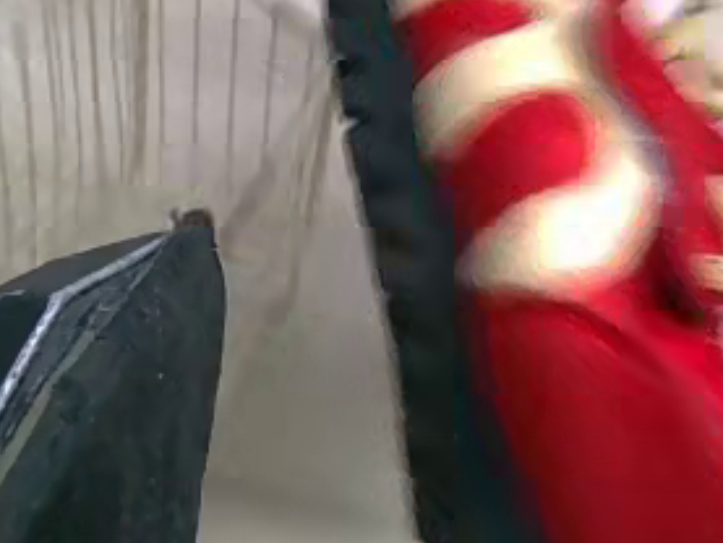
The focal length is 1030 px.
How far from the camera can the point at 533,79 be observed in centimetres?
13.0

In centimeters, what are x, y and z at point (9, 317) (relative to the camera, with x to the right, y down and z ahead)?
(-2.4, 0.3, 7.4)

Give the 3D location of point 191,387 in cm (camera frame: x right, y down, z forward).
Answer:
(-1.5, 1.0, 9.4)

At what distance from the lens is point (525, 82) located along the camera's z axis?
130mm

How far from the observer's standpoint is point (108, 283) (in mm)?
80

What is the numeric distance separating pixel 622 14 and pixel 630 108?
2.4 centimetres

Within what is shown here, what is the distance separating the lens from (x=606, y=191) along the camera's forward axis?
117 millimetres

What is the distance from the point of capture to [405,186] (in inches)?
5.21

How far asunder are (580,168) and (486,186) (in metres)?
0.011

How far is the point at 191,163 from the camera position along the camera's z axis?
42.2cm

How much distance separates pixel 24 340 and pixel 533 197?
0.064 meters

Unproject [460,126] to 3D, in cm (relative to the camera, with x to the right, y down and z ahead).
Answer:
(1.3, -1.9, 12.9)

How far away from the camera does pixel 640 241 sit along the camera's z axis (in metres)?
0.114

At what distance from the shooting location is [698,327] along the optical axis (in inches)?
4.36

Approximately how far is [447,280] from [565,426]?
0.026 meters

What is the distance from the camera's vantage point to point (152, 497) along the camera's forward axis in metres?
0.083

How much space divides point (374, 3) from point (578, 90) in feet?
0.122
